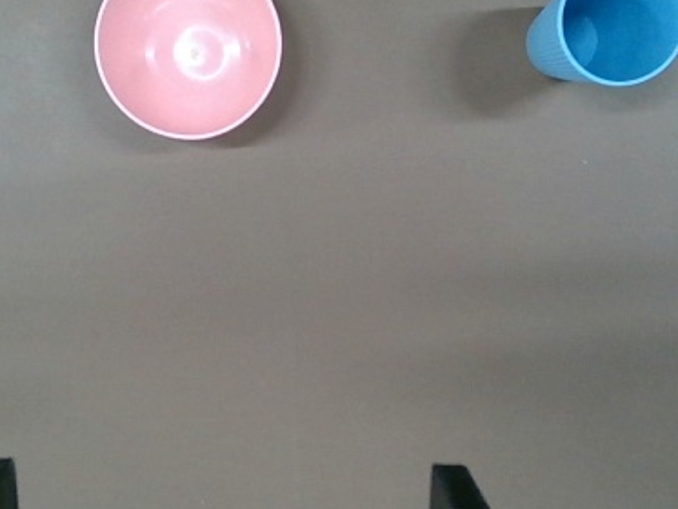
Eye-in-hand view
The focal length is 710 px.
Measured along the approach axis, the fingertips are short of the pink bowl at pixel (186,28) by 40.1 cm.
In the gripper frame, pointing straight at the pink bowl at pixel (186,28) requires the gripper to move up.
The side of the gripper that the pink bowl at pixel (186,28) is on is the left.
